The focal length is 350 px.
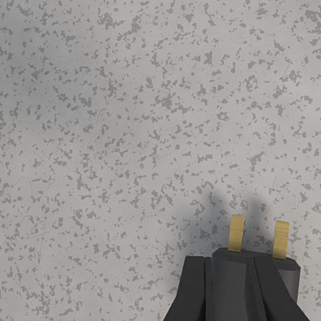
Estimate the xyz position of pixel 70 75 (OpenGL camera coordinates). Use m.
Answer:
(-0.053, 0.051, -0.214)

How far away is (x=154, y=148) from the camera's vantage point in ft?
0.65

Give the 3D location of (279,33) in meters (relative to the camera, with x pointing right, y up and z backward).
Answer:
(0.064, 0.068, -0.181)

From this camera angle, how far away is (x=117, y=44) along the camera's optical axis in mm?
206

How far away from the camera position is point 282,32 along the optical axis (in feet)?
0.59

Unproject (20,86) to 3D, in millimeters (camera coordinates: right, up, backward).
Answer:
(-85, 46, -223)

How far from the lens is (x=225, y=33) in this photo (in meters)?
0.19

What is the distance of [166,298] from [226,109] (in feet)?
0.36

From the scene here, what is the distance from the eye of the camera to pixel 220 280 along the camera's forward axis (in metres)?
0.17

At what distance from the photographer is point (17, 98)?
223 mm

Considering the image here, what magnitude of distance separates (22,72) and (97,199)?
0.301 feet

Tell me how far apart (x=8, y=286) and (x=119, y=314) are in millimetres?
71

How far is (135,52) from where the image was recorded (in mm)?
203

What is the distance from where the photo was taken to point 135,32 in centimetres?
20.4

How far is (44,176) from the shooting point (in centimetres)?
21.5
